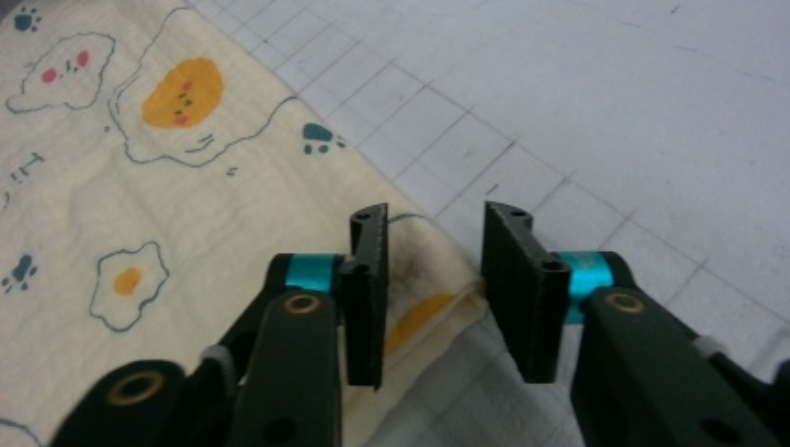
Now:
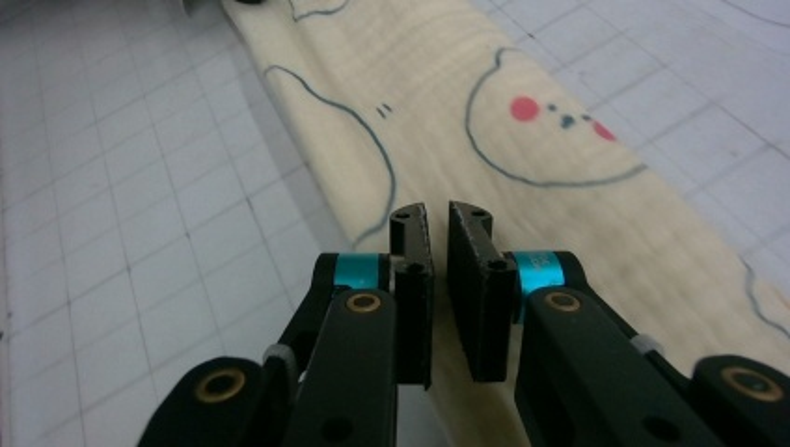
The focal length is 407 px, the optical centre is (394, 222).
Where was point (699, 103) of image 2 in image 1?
[380, 65]
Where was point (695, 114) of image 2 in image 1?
[377, 74]
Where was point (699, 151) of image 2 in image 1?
[377, 101]
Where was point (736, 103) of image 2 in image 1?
[405, 59]
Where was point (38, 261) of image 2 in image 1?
out of view
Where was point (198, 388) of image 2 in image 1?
on the gripper
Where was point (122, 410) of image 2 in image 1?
out of view
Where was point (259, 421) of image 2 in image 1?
on the gripper
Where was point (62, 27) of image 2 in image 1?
out of view
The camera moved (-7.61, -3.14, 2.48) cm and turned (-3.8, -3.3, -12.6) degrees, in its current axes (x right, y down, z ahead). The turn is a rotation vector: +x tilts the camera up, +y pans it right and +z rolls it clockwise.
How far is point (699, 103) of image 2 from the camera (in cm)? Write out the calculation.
Same point in image 1: (380, 65)
Lens distortion: small
Without the rotation = (380, 65) rotated by (3.8, 3.3, 12.6) degrees = (442, 36)
Disparity in x = 442 - 699 = -257 px
Pixels from centre = 442 - 394 = 48 px
Depth = (focal length * move right - pixels from centre * move ahead) / disparity = (407 * (-7.61) - 48 * 2.48) / (-257) = (-3097.27 - 119.04) / (-257) = -3216.31 / (-257) = 12.5 cm
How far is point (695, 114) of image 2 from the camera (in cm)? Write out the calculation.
Same point in image 1: (377, 74)
Lens distortion: small
Without the rotation = (377, 74) rotated by (3.8, 3.3, 12.6) degrees = (437, 45)
Disparity in x = 437 - 695 = -258 px
Pixels from centre = 437 - 394 = 43 px
Depth = (focal length * move right - pixels from centre * move ahead) / disparity = (407 * (-7.61) - 43 * 2.48) / (-258) = (-3097.27 - 106.64) / (-258) = -3203.91 / (-258) = 12.4 cm
